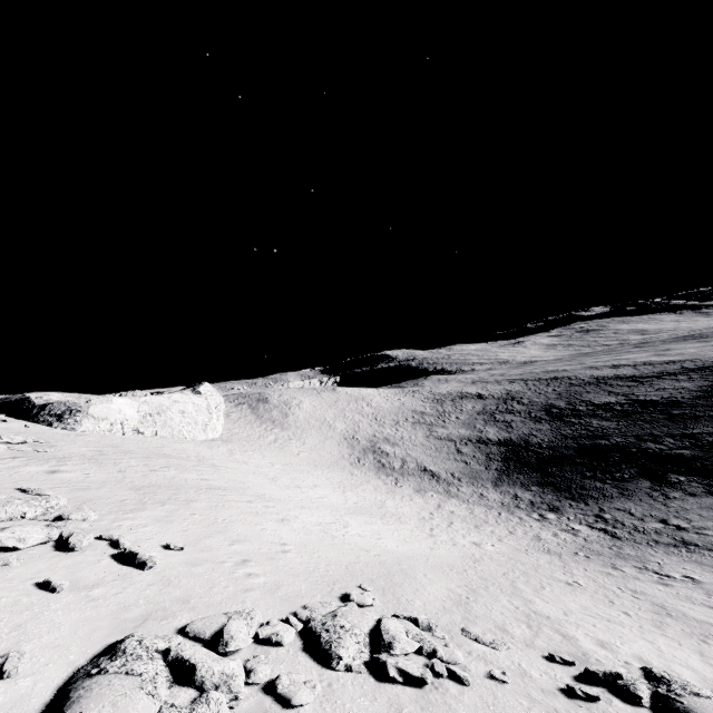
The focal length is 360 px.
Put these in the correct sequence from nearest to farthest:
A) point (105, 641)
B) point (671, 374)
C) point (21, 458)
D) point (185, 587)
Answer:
point (105, 641)
point (185, 587)
point (21, 458)
point (671, 374)

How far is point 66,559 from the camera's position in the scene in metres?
10.7

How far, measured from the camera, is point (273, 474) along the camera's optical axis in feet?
122

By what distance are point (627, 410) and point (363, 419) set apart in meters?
43.4

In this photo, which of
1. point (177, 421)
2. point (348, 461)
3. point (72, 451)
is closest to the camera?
point (72, 451)

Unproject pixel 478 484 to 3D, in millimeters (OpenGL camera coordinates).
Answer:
(15345, -16046, -44844)

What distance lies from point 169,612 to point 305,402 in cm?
6570

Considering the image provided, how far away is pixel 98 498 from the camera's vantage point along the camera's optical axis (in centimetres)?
1625

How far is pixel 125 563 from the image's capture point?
11297mm

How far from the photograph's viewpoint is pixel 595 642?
11781 millimetres

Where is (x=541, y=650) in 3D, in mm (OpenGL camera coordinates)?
(5646, -8936, -10852)

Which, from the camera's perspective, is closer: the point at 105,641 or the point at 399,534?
the point at 105,641

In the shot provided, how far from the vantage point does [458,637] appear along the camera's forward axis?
10.9 m

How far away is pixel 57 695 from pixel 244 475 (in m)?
26.0

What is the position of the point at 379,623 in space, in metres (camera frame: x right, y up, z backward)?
(0.65, -7.64, -10.20)

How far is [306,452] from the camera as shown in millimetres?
51906

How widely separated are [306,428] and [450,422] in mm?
26985

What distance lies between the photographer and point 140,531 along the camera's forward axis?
542 inches

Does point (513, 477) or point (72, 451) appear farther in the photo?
point (513, 477)

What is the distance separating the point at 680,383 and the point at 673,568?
5523 centimetres

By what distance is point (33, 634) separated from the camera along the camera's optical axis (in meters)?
7.49

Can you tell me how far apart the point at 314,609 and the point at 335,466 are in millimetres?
38918

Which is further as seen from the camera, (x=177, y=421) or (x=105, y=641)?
(x=177, y=421)
